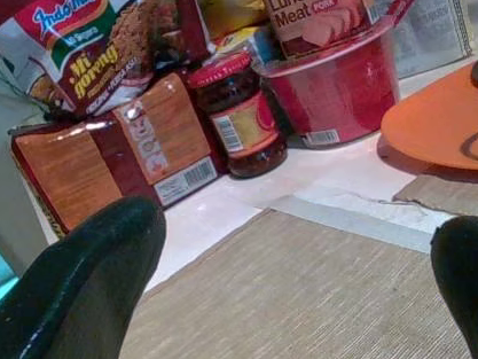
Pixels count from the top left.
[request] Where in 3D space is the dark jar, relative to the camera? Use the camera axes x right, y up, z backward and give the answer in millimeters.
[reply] -26, 96, -396
